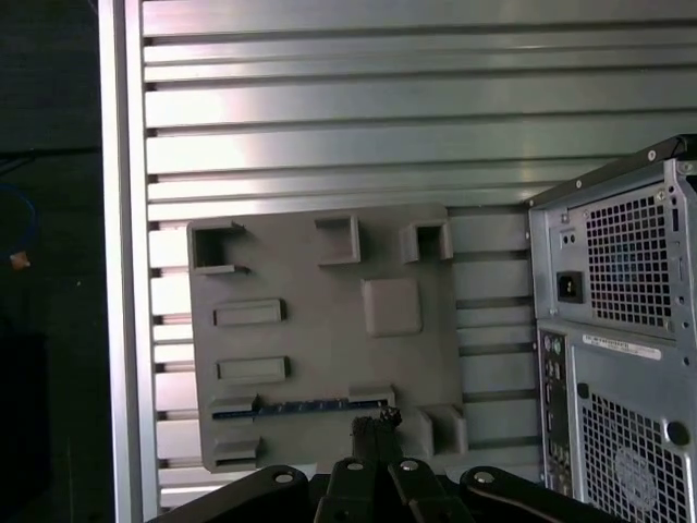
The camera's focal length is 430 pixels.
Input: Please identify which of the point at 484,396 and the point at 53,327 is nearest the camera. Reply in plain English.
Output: It's the point at 484,396.
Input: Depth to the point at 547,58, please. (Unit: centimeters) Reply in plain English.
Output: 37.2 centimetres, roughly.
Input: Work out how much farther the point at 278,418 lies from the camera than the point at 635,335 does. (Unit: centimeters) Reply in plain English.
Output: 10.5 centimetres behind.
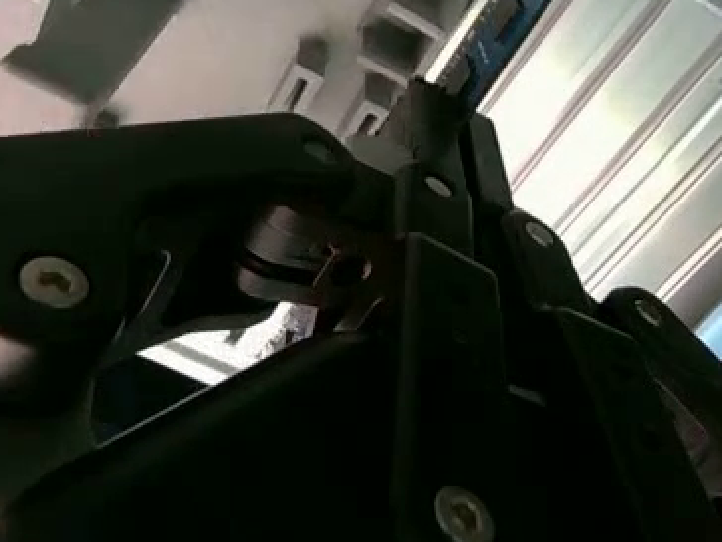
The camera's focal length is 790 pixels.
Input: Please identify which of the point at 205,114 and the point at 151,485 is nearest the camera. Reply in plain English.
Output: It's the point at 151,485.
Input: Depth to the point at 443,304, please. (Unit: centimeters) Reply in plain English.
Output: 9.3 centimetres, roughly.
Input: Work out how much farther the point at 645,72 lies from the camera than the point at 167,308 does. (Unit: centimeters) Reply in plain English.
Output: 26.8 centimetres behind.
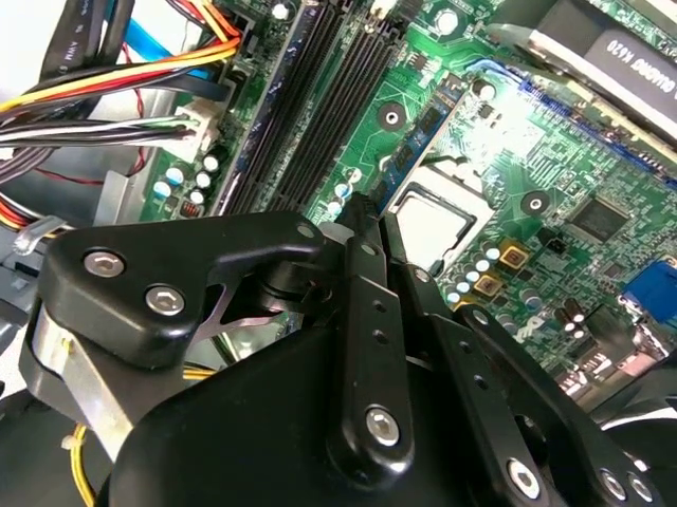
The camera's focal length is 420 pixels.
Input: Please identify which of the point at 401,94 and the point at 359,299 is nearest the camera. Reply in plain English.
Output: It's the point at 359,299.
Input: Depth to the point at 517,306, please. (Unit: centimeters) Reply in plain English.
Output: 21.4 centimetres, roughly.
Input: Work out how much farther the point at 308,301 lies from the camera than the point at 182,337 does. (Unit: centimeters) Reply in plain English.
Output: 4.3 centimetres behind.
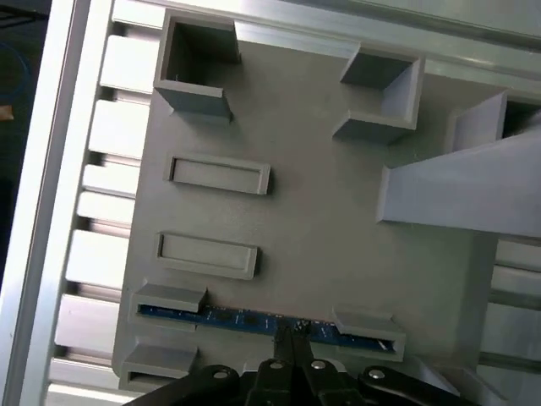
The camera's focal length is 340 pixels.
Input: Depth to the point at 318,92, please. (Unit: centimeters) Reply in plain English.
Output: 19.5 centimetres, roughly.
